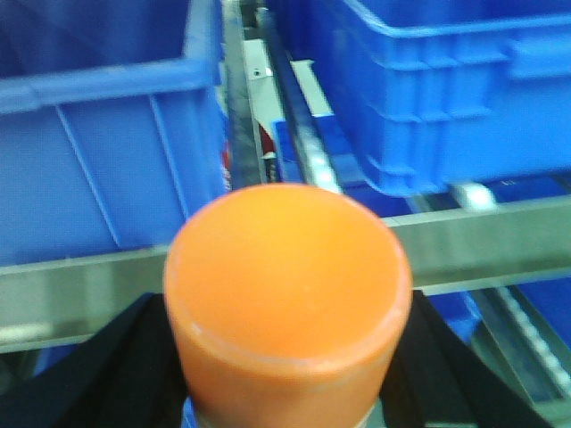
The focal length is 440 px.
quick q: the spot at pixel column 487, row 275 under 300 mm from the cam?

no

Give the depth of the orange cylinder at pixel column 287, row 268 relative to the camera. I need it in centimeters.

Depth: 8.2 cm.

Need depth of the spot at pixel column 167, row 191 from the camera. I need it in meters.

It's 0.355 m away.

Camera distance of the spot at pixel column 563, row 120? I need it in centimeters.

Approximately 41.6 cm.

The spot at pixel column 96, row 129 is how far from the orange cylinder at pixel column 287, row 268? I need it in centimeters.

Roughly 27.2 cm in a straight line.

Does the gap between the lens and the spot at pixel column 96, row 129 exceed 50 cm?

no

